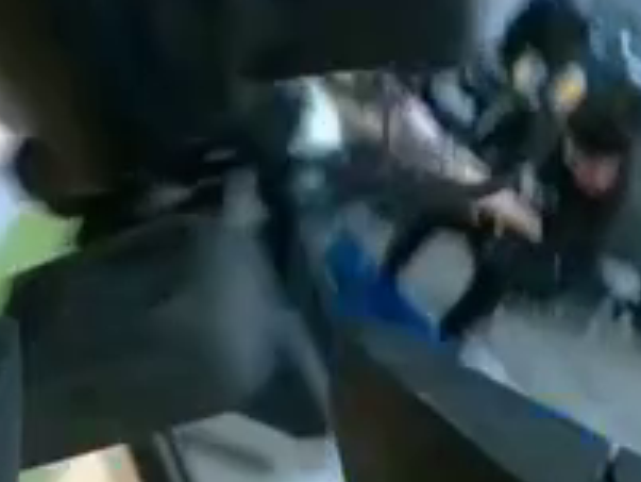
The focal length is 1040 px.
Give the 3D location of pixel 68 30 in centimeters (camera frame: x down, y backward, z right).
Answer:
(-4.2, -20.0, -5.0)

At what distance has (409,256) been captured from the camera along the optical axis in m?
3.66

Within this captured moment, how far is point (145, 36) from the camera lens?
0.21 m

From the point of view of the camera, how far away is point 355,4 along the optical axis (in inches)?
8.43

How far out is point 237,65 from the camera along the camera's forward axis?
219mm

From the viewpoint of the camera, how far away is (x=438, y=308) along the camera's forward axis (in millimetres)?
3823

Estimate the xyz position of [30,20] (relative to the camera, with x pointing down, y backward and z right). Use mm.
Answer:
(-44, -198, -58)

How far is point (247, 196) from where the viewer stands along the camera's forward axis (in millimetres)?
228

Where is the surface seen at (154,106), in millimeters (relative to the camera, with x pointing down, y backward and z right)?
(-28, -214, -35)

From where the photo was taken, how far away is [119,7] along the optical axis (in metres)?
0.20

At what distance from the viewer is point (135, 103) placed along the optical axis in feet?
0.70

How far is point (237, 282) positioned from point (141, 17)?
5.8cm

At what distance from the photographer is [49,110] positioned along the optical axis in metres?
0.21
